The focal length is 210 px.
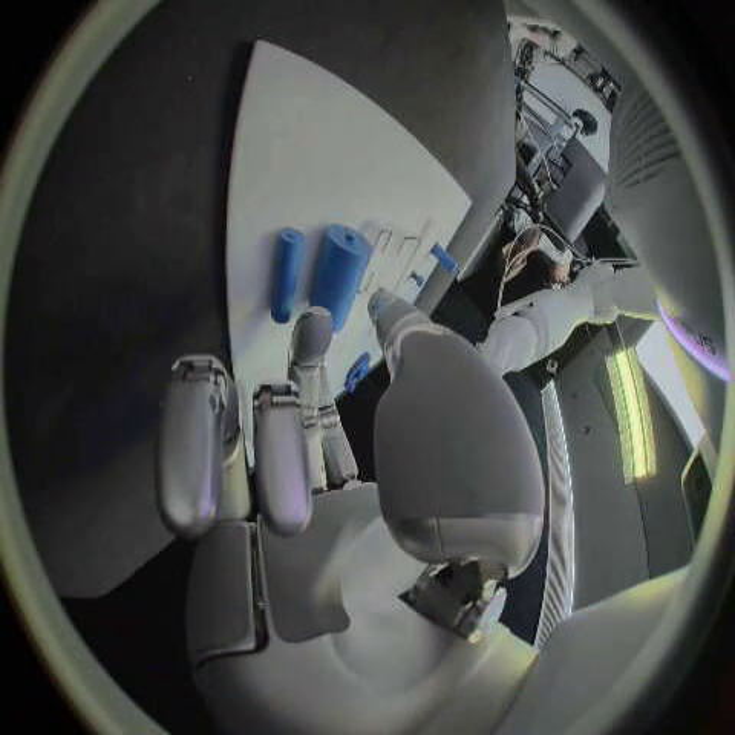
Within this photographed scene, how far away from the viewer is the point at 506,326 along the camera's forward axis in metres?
0.34

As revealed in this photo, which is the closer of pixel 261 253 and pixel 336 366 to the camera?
pixel 261 253

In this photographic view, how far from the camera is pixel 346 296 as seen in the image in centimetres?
14.0

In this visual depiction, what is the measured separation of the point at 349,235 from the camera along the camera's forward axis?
0.420ft

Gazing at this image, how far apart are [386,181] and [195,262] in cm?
14.0

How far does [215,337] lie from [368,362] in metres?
0.33

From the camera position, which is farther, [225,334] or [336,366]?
[336,366]

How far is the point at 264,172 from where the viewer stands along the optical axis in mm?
73

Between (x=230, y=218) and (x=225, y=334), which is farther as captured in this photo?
(x=225, y=334)

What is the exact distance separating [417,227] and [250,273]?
199 mm

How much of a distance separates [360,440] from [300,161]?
1.695ft

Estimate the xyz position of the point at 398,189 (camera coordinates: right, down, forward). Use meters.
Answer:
(0.031, -0.124, 0.153)

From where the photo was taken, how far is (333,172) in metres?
0.10

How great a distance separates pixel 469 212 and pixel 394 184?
11.52 inches

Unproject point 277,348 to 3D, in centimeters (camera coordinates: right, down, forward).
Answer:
(-7.5, -1.2, 17.1)

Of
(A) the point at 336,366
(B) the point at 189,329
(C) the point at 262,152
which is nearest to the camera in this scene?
(C) the point at 262,152

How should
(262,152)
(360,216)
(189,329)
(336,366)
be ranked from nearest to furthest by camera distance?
(262,152)
(189,329)
(360,216)
(336,366)

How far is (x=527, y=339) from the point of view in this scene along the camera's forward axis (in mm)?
324

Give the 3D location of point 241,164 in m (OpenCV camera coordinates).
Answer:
(-0.053, -0.070, 0.063)

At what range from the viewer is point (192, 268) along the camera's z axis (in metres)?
0.08

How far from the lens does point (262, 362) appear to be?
165 millimetres

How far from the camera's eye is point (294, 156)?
7.9 centimetres
